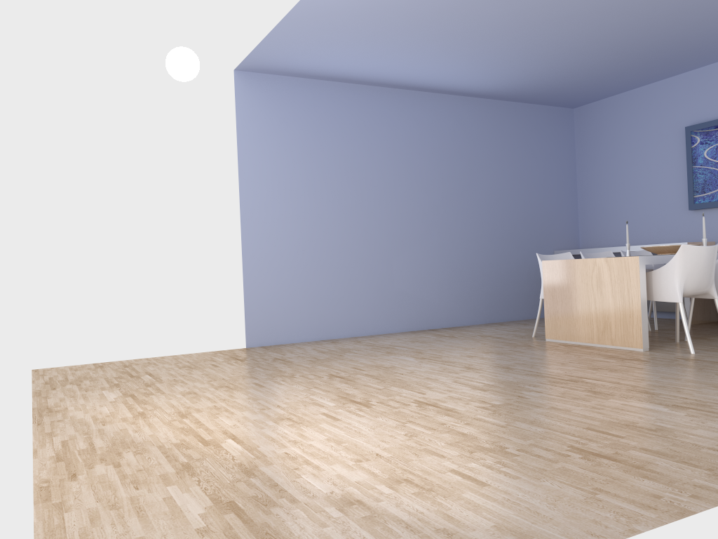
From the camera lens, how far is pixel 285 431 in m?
2.78

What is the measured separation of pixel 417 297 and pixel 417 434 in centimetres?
437

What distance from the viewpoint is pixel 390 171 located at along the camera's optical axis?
684cm

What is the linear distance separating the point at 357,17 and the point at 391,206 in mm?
2347

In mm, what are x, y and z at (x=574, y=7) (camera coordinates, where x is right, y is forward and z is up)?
(1698, 4897, 2062)

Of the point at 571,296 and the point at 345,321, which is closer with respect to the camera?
the point at 571,296

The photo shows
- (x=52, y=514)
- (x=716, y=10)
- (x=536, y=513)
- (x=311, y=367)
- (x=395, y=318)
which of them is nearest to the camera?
(x=536, y=513)

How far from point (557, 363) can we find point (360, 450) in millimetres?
2300

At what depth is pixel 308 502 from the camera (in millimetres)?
1915

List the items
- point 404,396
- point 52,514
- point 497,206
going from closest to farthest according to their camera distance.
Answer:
1. point 52,514
2. point 404,396
3. point 497,206

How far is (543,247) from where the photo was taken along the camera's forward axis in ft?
25.8

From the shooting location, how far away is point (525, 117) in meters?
7.77

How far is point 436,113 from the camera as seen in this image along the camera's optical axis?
7.14 m

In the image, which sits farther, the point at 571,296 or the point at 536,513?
the point at 571,296

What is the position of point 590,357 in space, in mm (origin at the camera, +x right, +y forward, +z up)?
(1674, 4505, -638)

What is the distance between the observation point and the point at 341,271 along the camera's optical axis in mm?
6532

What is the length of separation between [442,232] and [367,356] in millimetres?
2509

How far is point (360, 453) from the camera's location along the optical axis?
2.40 metres

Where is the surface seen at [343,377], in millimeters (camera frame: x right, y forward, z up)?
(-100, 4109, -716)

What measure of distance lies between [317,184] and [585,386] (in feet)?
12.2

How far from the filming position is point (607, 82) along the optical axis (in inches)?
276

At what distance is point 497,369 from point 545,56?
11.3 feet

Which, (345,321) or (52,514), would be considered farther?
(345,321)
